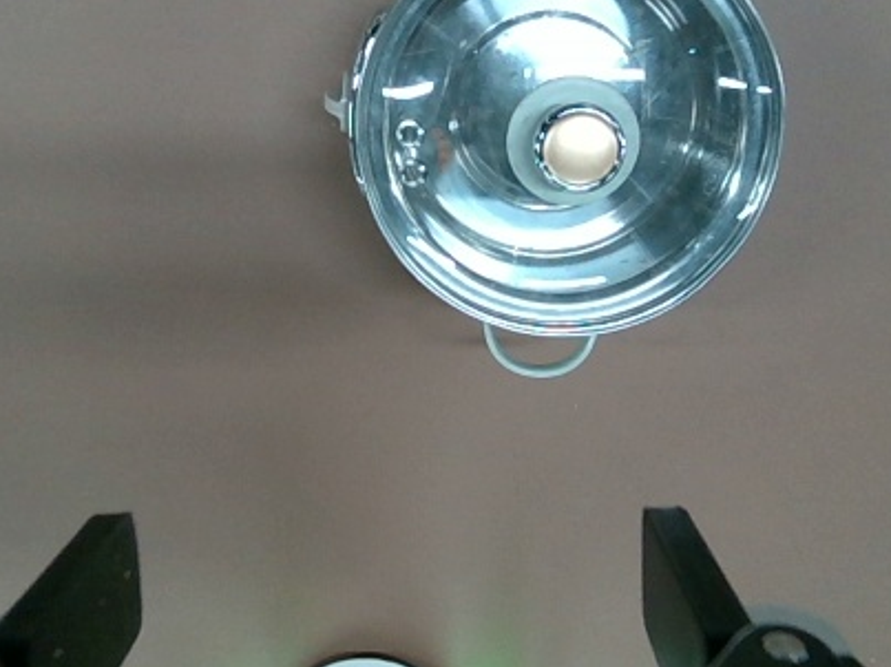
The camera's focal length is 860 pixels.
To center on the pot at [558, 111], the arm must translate right.
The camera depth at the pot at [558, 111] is 43.7cm.
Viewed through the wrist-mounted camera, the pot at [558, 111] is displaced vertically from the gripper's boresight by 7.9cm up.
